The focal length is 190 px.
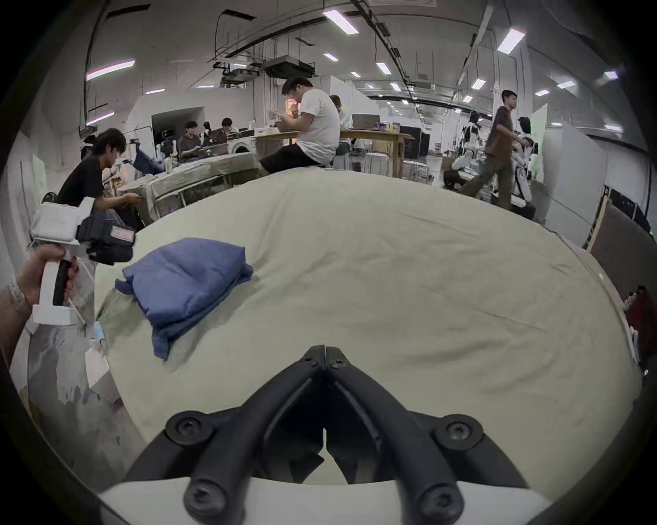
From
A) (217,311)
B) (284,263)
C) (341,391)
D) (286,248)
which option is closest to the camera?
(341,391)

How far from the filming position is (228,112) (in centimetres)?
483.8

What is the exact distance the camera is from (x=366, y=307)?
0.237 m

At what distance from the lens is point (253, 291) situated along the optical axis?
25.8cm

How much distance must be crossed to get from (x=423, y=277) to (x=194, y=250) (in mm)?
353

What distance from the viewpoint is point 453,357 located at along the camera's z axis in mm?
172

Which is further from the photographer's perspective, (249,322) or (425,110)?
(425,110)

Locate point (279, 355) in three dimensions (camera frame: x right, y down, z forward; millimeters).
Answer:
(-51, 96, 183)

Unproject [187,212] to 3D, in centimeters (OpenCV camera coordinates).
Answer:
(-49.7, -17.9, 55.7)

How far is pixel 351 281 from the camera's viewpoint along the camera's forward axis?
10.92 inches

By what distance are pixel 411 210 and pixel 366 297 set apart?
0.384m

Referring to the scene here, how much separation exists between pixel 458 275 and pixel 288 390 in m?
0.325

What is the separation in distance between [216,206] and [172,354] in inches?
21.20

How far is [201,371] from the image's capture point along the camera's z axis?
0.516 ft

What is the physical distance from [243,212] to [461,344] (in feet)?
1.870

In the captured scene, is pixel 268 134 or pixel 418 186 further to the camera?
pixel 268 134

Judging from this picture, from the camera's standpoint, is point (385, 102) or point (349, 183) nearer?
point (349, 183)

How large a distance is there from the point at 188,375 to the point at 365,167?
294.5 centimetres

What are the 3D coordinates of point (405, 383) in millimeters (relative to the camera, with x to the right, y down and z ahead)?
(75, 117, 157)

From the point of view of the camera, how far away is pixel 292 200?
1.880 ft

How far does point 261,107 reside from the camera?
5.329m

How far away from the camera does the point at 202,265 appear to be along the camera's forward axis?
235 millimetres

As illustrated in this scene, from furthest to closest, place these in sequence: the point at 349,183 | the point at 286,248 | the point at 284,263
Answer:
1. the point at 349,183
2. the point at 286,248
3. the point at 284,263
